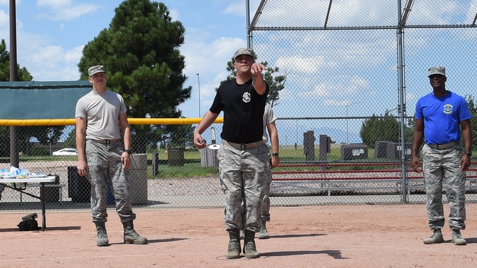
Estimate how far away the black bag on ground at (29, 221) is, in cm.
922.7
